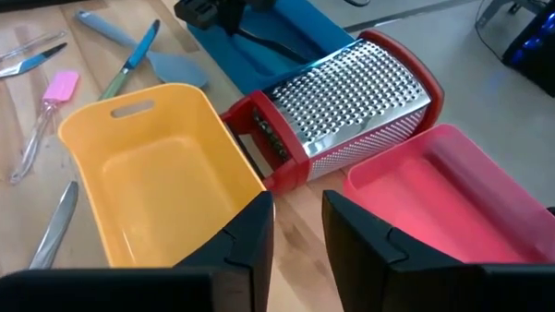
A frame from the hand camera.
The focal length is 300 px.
What's the camera's distance to the spot at (x=123, y=31) in centimetres?
48.6 cm
I'm trying to tell which is farther from the camera, the spot at (x=532, y=199) or the spot at (x=113, y=295).
the spot at (x=532, y=199)
What's the z-distance of the spot at (x=448, y=78) from the camera in centimetres?
204.7 cm
